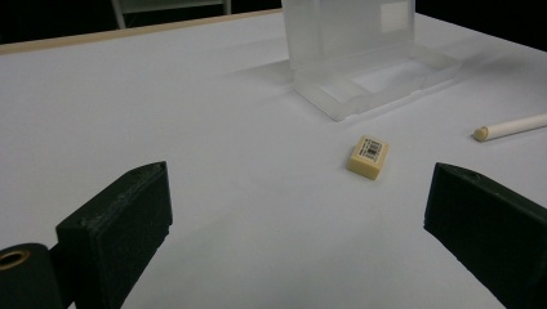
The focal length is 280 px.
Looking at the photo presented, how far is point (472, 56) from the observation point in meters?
0.411

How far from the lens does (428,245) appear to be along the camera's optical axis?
17.0 centimetres

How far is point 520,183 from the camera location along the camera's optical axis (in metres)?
0.217

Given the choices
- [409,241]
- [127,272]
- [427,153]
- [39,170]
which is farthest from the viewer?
[427,153]

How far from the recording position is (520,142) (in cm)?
25.7

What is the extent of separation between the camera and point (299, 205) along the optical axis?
0.187 meters

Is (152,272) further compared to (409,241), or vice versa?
(409,241)

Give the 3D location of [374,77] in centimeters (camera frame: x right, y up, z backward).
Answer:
(12.1, 9.3, -33.6)

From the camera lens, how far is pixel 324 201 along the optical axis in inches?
7.52

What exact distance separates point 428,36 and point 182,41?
39.7 centimetres

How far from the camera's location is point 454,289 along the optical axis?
5.93 inches

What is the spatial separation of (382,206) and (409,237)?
2.6 cm

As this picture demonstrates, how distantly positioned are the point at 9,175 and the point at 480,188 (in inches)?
10.47

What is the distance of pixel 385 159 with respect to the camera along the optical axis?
0.210 metres

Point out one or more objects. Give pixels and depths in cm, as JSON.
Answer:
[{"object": "white pen", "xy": [510, 128], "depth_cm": 25.7}, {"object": "small yellowish eraser", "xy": [368, 156], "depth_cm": 20.8}, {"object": "case", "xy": [368, 58], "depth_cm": 34.9}]

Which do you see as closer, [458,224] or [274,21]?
[458,224]

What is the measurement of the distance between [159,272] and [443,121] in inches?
10.91

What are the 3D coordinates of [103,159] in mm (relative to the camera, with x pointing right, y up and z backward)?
(-128, -3, -209)
